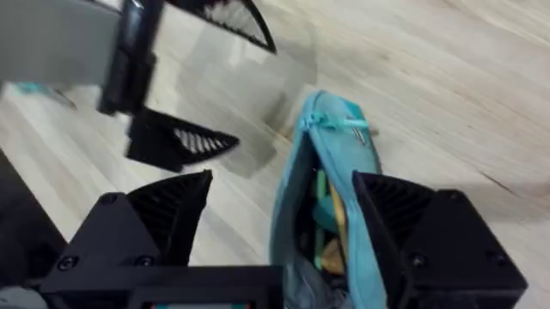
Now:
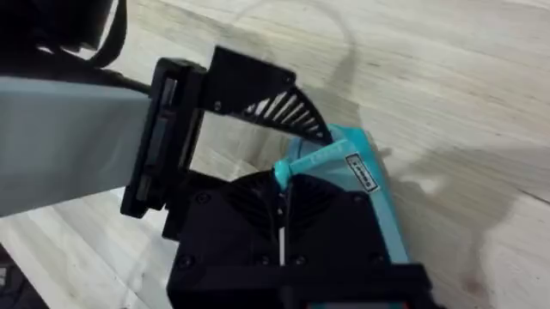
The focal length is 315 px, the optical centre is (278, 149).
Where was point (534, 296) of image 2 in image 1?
hidden
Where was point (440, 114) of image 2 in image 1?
[429, 105]
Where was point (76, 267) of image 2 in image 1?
[88, 194]
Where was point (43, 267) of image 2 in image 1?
[55, 191]
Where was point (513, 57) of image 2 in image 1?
[491, 69]
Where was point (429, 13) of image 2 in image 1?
[435, 23]
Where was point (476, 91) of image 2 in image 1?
[459, 91]
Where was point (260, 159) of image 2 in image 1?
[276, 120]
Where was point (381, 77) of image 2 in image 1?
[388, 68]
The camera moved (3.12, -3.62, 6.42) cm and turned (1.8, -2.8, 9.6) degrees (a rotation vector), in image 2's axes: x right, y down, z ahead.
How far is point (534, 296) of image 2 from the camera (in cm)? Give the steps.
Same point in image 1: hidden, so can't triangulate
Depth by eye ~ 23.4 cm
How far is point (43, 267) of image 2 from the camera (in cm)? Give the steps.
Same point in image 1: (55, 191)
Lens distortion: small
With the camera's turn undone = (55, 191) rotated by (-1.8, 2.8, -9.6) degrees = (87, 234)
Parallax in x = 87 - 43 = 44 px
Pixels from centre = 87 - 278 = -191 px
Depth = (focal length * move right - pixels from centre * move ahead) / parallax = (315 * 3.12 - (-191) * 6.42) / 44 = (982.8 - (-1226.22)) / 44 = 2209.02 / 44 = 50.2 cm
